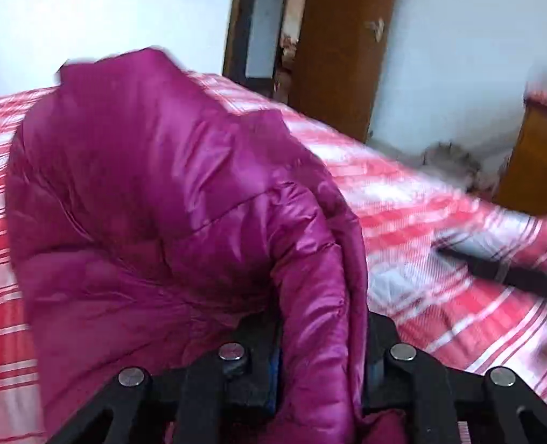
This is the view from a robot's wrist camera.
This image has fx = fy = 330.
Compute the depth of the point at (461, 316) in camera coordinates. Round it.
27 cm.
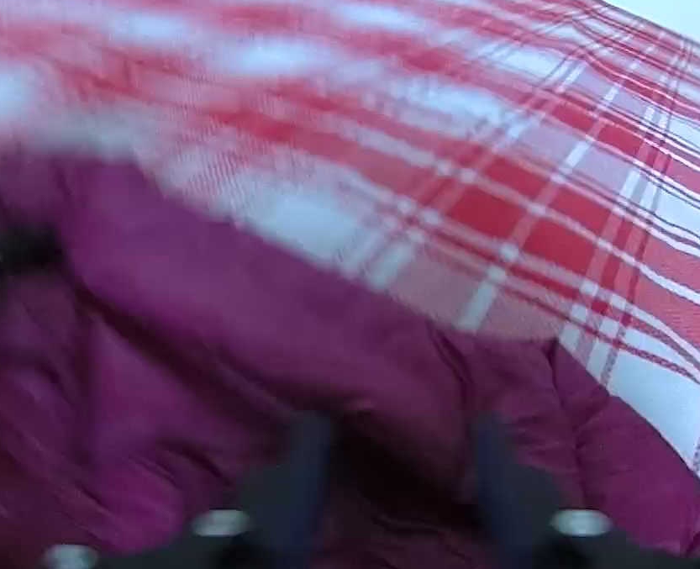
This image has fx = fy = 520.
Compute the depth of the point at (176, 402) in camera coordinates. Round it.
14 cm.
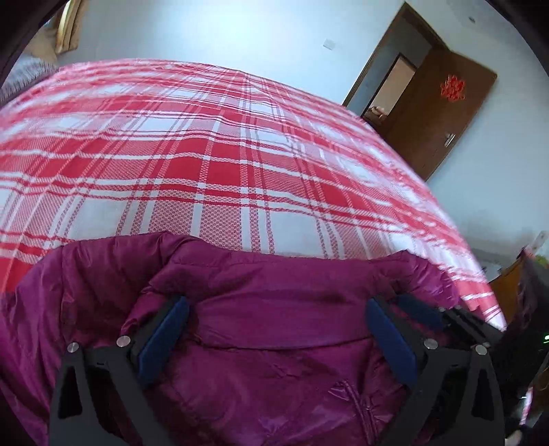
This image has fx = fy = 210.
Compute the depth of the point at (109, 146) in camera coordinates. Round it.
16 cm.
